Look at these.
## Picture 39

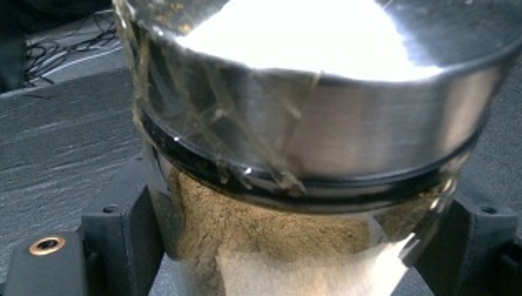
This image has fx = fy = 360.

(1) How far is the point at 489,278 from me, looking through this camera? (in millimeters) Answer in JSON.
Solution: {"estimate_mm": 76}
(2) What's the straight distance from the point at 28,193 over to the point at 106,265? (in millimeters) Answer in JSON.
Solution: {"estimate_mm": 118}
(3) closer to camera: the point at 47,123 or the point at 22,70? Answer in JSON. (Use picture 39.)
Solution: {"estimate": "point at 47,123"}
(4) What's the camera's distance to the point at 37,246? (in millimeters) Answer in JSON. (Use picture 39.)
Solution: {"estimate_mm": 63}
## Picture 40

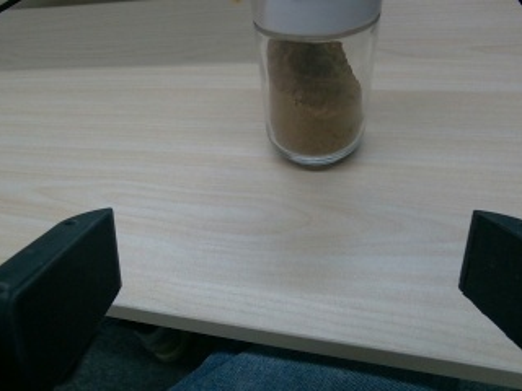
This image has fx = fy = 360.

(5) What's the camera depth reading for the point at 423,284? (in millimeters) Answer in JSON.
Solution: {"estimate_mm": 146}
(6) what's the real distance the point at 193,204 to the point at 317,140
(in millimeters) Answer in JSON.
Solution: {"estimate_mm": 74}
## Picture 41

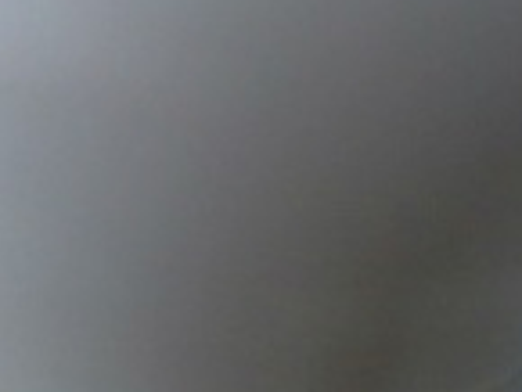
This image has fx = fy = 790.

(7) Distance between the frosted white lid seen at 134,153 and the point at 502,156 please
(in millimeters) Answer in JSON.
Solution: {"estimate_mm": 21}
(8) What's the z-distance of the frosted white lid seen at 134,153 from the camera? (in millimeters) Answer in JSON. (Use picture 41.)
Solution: {"estimate_mm": 42}
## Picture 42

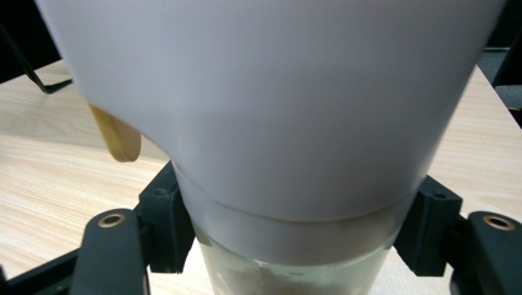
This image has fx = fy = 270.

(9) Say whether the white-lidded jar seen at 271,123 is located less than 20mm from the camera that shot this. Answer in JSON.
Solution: {"estimate": false}
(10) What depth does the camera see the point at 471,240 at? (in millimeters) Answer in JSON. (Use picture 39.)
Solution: {"estimate_mm": 73}
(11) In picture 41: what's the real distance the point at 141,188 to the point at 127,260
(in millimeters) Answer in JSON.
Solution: {"estimate_mm": 5}
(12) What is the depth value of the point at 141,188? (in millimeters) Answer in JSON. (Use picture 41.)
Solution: {"estimate_mm": 43}
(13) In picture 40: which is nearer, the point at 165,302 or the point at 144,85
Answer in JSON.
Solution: {"estimate": "point at 165,302"}
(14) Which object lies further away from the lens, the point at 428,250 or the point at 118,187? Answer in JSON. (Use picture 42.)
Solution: {"estimate": "point at 118,187"}
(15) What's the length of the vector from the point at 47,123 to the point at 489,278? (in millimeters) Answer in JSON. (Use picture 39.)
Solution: {"estimate_mm": 207}
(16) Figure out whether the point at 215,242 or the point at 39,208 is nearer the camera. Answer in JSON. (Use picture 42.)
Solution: {"estimate": "point at 215,242"}
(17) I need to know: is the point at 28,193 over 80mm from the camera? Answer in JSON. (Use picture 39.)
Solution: {"estimate": true}
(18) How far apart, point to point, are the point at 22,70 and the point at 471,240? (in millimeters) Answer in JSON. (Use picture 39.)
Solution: {"estimate_mm": 1876}
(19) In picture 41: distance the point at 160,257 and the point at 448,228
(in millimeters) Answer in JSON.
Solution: {"estimate_mm": 17}
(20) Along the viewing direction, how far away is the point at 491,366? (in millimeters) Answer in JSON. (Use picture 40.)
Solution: {"estimate_mm": 123}
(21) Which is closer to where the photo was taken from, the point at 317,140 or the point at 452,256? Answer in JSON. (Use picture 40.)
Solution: {"estimate": "point at 452,256"}
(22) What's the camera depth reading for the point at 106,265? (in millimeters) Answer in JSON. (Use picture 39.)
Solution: {"estimate_mm": 72}
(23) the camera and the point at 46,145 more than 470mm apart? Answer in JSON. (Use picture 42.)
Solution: {"estimate": false}
